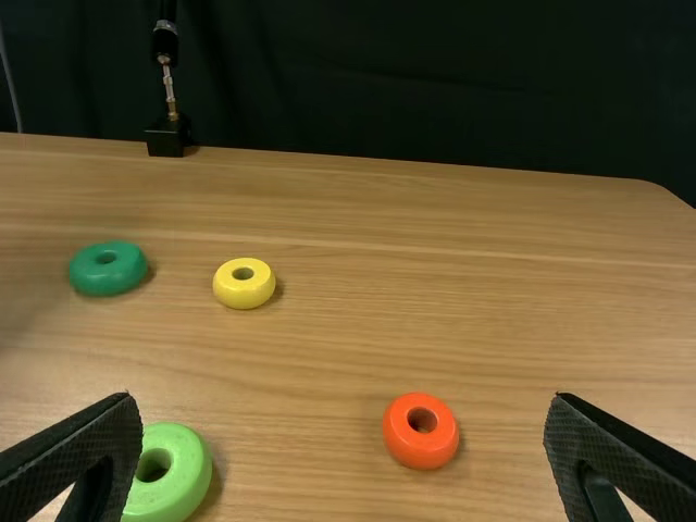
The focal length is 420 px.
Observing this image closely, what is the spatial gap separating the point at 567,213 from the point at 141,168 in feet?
1.726

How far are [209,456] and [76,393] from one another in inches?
4.18

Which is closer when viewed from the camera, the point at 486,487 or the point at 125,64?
the point at 486,487

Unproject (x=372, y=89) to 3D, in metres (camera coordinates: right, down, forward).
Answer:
(0.048, -0.266, 0.645)

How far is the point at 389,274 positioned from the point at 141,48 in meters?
0.536

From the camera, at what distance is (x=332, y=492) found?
0.222 metres

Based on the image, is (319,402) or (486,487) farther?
(319,402)

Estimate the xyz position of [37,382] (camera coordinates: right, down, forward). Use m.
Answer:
(-0.192, 0.076, 0.264)

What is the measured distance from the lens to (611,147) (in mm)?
651

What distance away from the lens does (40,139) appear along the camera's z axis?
1.897ft

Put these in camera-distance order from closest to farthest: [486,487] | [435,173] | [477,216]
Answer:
[486,487] < [477,216] < [435,173]

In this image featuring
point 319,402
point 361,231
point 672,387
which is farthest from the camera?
point 361,231

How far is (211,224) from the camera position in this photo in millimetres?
429

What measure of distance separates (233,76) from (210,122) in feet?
0.282

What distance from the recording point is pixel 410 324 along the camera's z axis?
0.330 metres

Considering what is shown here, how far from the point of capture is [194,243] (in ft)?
1.317

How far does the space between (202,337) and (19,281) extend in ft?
0.561

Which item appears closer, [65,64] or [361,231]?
[361,231]

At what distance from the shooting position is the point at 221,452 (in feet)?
0.771

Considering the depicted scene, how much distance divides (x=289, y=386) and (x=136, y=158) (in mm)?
422

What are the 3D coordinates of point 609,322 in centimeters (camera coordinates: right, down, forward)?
(22.4, 5.0, 34.9)

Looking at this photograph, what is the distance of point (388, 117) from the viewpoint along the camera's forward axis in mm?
664

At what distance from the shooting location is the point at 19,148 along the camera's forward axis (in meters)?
0.550
